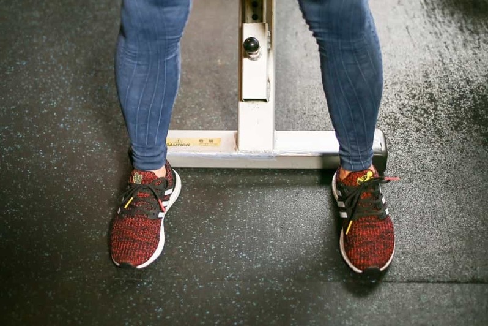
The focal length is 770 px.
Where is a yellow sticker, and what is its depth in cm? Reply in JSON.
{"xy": [193, 142], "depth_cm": 151.2}
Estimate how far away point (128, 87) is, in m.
1.250
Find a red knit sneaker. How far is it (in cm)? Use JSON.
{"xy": [143, 217], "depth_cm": 138.8}
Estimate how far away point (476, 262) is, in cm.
135.3
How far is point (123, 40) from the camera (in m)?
1.218
